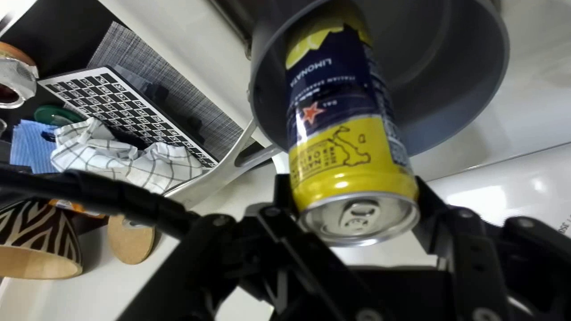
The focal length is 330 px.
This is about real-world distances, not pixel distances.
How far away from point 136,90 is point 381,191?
1.603 ft

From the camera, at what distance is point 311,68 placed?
0.557 ft

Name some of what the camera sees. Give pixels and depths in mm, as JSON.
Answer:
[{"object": "dark pot", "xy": [441, 89], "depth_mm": 264}, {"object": "can", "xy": [334, 102], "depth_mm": 152}]

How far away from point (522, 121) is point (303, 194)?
302 mm

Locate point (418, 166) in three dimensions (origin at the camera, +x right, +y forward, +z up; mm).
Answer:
(147, 369, -5)

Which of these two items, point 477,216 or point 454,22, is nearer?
point 477,216

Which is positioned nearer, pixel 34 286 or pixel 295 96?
pixel 295 96

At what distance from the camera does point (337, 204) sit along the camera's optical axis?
0.13 metres

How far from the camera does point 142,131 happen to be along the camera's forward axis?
0.65 metres

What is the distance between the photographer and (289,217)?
0.399 ft

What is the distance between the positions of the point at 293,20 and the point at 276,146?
115mm

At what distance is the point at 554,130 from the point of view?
315 mm

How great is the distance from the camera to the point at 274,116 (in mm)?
262

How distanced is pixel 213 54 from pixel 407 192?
0.25 metres

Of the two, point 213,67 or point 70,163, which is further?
point 70,163

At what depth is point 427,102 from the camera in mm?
277

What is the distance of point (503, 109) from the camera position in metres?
0.34

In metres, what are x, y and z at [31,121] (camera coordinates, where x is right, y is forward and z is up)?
(-0.531, 0.677, 0.082)
